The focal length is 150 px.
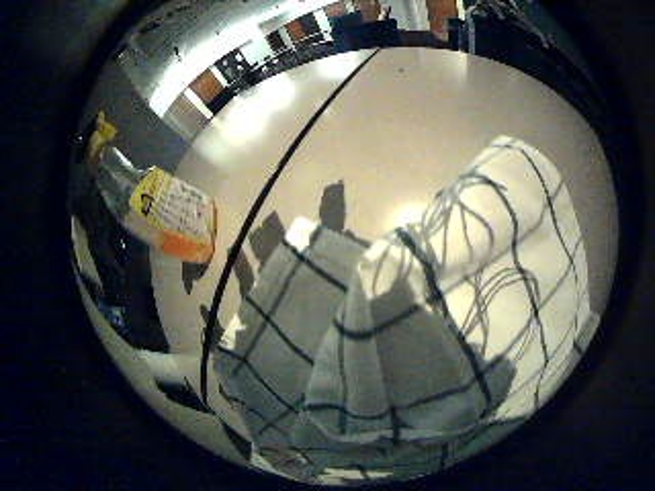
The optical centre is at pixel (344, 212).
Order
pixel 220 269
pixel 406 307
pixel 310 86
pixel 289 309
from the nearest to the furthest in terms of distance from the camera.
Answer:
pixel 406 307
pixel 289 309
pixel 220 269
pixel 310 86

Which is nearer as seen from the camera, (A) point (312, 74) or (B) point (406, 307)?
(B) point (406, 307)

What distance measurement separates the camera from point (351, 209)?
0.109 metres

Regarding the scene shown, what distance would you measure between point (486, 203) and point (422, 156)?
0.063 meters

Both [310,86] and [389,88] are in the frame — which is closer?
[389,88]

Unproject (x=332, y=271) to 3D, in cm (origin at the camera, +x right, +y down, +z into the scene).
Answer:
(-0.9, 4.0, 9.0)

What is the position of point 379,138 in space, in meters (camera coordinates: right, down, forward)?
(0.030, -0.064, 0.134)

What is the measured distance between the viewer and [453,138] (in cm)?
11.2

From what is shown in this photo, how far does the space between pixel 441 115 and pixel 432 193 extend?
0.325 ft

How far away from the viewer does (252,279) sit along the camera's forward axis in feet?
0.350

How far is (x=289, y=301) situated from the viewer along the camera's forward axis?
0.088m

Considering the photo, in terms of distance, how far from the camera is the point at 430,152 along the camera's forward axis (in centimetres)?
11.2

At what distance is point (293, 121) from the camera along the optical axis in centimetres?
19.3

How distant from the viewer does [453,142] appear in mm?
110

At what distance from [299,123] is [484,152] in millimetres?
207

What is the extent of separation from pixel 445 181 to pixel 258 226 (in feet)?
0.523

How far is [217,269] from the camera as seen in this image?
120 mm

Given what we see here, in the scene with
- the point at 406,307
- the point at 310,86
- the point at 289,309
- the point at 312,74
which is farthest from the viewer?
the point at 312,74

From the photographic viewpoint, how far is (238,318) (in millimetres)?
89

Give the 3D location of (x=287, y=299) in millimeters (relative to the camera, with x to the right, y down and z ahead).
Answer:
(-40, 63, 89)

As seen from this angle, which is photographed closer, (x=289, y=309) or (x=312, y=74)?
(x=289, y=309)

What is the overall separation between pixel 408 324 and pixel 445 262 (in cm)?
3.6

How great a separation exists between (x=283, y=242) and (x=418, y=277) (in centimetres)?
9.3
